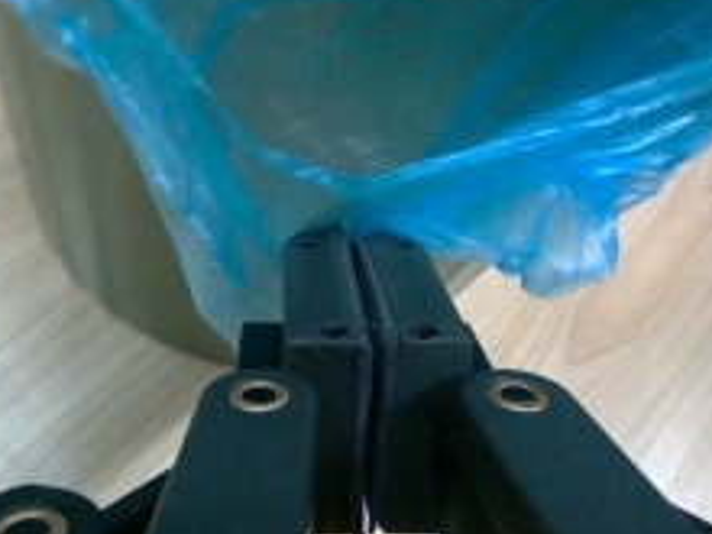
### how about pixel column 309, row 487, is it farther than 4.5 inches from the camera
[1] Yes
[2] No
[2] No

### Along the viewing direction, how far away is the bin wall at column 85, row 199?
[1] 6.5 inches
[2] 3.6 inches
[1] 6.5 inches

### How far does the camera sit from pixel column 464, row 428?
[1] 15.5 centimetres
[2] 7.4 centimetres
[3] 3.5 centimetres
[2] 7.4 centimetres

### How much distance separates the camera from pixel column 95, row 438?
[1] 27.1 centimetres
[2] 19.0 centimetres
[2] 19.0 centimetres

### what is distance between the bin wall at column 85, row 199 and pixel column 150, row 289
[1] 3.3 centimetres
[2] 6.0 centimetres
[1] 3.3 centimetres

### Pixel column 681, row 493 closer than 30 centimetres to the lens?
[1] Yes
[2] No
[1] Yes

